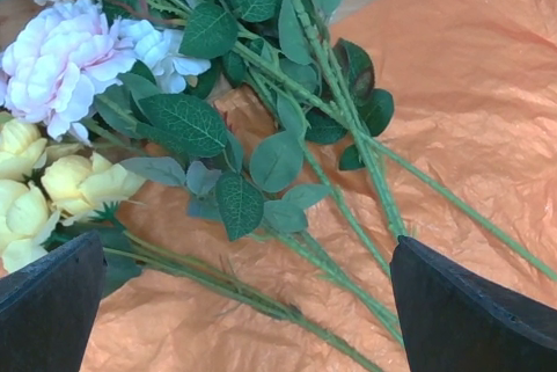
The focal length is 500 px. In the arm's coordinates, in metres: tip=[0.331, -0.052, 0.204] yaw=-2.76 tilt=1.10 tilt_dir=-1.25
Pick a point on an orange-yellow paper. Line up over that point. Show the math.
Orange-yellow paper: pixel (551, 121)
Where the gripper would land: (213, 269)
Offset right in the picture ≈ 0.243 m
Offset up in the picture ≈ 0.111 m
Picture right, in the arm's axes = (cos(yaw), sin(yaw)) = (cos(-2.76), sin(-2.76)) = (-0.928, -0.372)
Picture up, in the arm's axes = (-sin(yaw), cos(yaw)) = (0.372, -0.928)
Move = offset right × picture right + offset up × picture up = 0.243 × (-0.928, -0.372) + 0.111 × (0.372, -0.928) = (-0.184, -0.193) m
Target = tip + move = (0.331, -0.052) + (-0.184, -0.193) = (0.147, -0.245) m
Distance to move = √((-0.184)² + (-0.193)²) = 0.267 m
Lined up before moving (within 0.02 m)? 0.267 ≥ 0.02, so no
